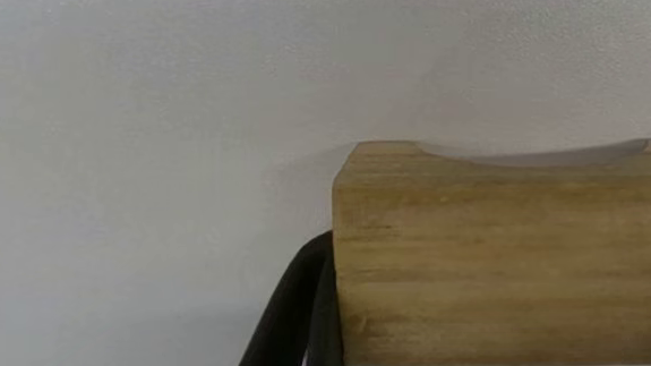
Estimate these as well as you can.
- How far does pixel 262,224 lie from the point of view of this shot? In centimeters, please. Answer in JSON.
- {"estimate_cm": 12.9}
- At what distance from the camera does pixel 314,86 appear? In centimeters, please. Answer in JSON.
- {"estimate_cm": 12.2}
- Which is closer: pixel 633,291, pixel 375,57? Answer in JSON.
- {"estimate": "pixel 633,291"}
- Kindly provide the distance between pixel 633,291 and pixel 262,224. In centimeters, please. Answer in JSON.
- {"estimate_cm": 6.3}
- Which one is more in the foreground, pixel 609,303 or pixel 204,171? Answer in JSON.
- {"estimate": "pixel 609,303"}
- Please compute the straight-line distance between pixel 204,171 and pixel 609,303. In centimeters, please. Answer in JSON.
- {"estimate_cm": 6.9}
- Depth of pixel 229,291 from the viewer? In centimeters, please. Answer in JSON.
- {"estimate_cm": 13.3}
